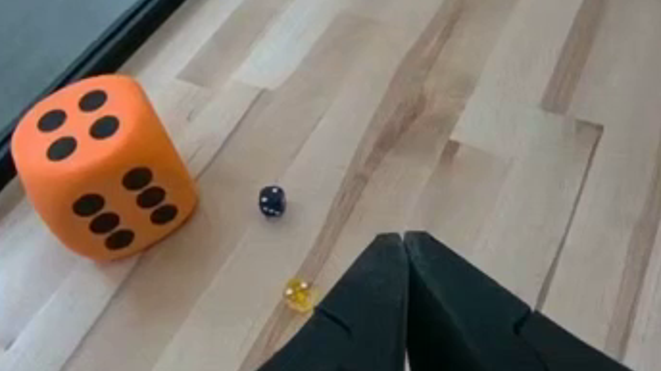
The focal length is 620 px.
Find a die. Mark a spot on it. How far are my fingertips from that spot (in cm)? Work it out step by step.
Where the fingertips would meet: pixel (405, 255), depth: about 11.0 cm
Die: pixel (104, 177), depth: about 33.3 cm
Forward = object depth - fingertip depth = 33.3 - 11.0 = 22.3 cm
Right of the fingertips: about -14.0 cm
Down from the fingertips: about -0.2 cm
Total distance = sqrt(forward^2 + right^2 + down^2) = sqrt(22.3^2 + (-14.0)^2 + (-0.2)^2) = 26.3 cm
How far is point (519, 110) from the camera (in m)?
0.411
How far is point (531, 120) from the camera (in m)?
0.405
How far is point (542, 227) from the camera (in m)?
0.354
